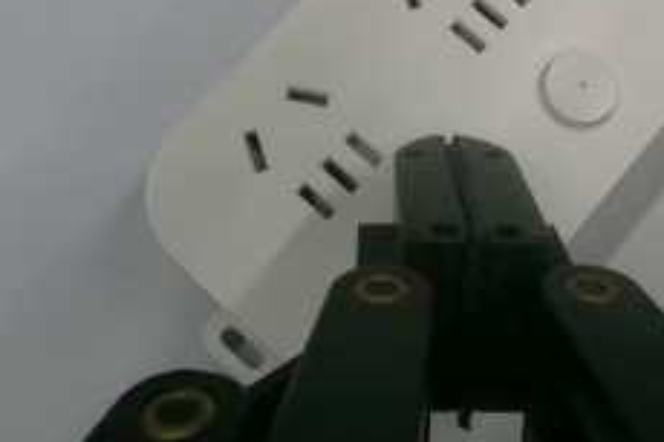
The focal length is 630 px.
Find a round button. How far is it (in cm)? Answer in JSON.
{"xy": [581, 88], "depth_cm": 11.7}
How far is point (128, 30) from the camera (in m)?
0.147
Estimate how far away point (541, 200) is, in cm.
11.6
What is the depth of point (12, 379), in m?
0.135
